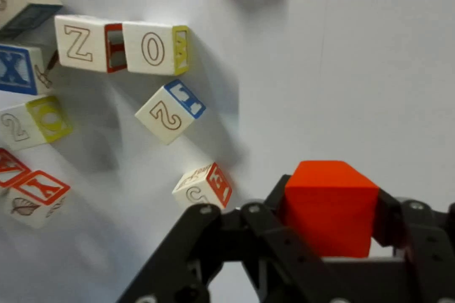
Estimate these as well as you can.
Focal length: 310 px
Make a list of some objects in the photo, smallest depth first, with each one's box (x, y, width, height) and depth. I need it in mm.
wooden alphabet block: [123, 21, 66, 54]; 191 mm
wooden alphabet block: [55, 15, 71, 58]; 192 mm
wooden alphabet block: [135, 80, 71, 64]; 206 mm
wooden alphabet block: [172, 163, 60, 46]; 233 mm
wooden alphabet block: [4, 170, 66, 58]; 249 mm

